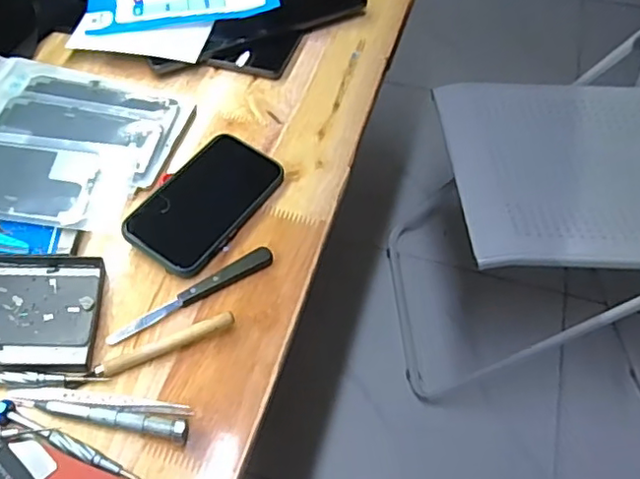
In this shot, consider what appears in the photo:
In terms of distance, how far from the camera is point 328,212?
1.746 ft

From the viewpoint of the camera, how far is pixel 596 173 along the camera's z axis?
1.006 metres

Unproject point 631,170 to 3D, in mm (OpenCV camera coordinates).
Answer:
(443, -95, 1019)

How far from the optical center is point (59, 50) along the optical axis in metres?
0.626

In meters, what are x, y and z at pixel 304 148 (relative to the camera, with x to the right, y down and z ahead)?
(-0.019, -0.084, 0.579)

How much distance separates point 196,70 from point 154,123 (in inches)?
4.13

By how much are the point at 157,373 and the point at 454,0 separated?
180.1 cm

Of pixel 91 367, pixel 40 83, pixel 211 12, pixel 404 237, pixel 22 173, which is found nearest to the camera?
pixel 91 367

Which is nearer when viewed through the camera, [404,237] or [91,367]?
[91,367]

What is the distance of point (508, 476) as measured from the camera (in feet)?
3.769

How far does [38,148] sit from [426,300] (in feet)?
3.194

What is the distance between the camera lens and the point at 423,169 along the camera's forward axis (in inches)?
60.33

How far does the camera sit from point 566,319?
1348 mm

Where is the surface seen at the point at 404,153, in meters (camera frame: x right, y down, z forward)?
(0.189, -0.205, 1.579)

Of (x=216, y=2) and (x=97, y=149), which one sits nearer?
(x=97, y=149)

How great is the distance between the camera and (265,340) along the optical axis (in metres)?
0.446

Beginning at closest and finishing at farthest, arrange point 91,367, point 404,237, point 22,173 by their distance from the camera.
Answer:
1. point 91,367
2. point 22,173
3. point 404,237

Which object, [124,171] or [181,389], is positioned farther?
[124,171]

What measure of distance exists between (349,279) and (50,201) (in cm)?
88.0

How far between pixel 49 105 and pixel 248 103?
0.636ft

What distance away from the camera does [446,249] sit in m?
1.400

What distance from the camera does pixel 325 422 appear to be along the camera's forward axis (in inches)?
45.00

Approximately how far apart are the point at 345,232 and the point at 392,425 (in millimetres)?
411
